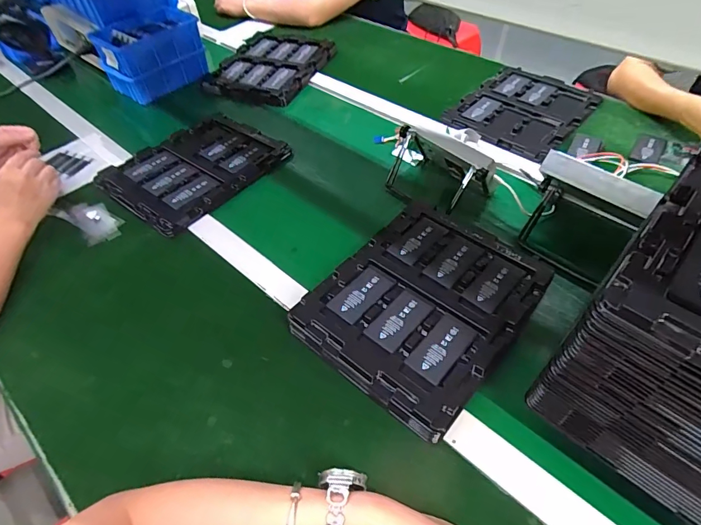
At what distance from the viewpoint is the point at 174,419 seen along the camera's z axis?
0.47 meters

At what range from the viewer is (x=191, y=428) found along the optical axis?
0.46m

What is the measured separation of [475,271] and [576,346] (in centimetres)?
23.2

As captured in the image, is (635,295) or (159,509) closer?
(635,295)

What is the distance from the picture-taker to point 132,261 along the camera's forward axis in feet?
2.03

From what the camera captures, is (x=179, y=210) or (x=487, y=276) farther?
(x=179, y=210)

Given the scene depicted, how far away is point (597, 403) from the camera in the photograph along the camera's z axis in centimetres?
33.9

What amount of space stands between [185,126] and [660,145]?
0.89 m

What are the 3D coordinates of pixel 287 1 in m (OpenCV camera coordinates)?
(-0.169, -0.706, 1.140)

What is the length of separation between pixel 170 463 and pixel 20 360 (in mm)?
259

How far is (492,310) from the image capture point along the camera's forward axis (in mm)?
508

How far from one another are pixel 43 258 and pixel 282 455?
0.48 meters

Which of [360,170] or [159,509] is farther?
[360,170]

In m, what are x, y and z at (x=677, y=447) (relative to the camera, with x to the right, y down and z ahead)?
(0.238, 0.134, 0.307)

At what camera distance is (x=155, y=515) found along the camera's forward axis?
348 mm

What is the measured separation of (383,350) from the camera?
18.63 inches

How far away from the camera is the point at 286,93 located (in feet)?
2.96

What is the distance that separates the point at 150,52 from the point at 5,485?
113.6 centimetres

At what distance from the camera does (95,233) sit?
2.140ft

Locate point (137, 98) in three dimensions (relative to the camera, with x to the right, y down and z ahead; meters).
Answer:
(-0.453, -0.347, 0.896)

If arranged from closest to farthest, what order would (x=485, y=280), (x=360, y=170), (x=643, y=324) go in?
(x=643, y=324) → (x=485, y=280) → (x=360, y=170)

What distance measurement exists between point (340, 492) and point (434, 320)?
0.719 feet

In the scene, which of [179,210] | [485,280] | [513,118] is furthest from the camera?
[513,118]
